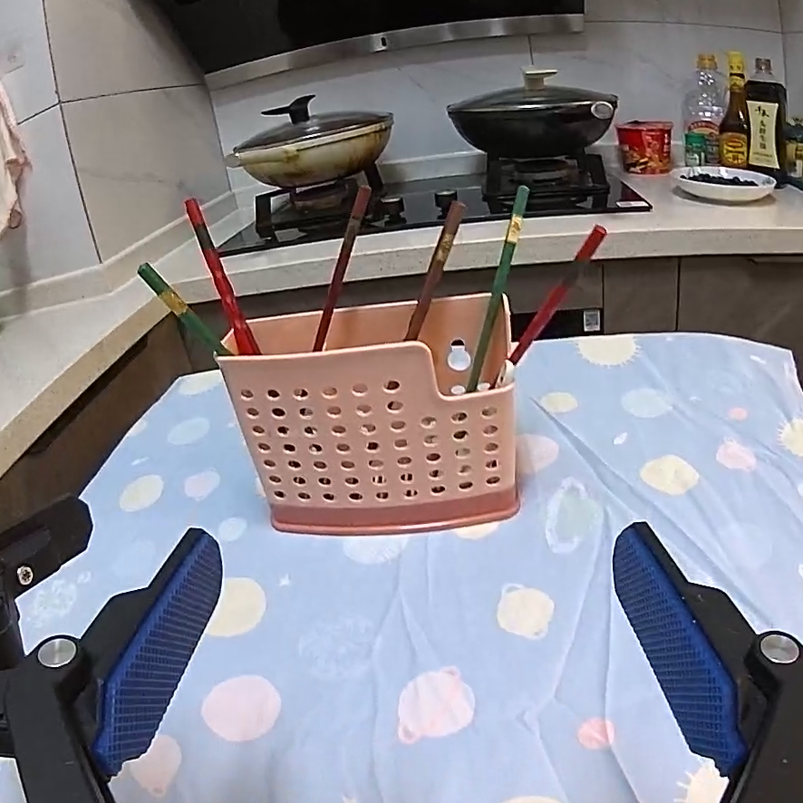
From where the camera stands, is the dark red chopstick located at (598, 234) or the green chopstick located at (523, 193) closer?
the dark red chopstick
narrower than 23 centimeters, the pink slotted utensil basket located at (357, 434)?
yes
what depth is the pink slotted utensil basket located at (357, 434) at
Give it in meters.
roughly 0.348 meters
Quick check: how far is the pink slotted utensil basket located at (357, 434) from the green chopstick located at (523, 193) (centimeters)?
roughly 18.8 centimeters
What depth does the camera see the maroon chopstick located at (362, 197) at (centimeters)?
roughly 34.3 centimeters
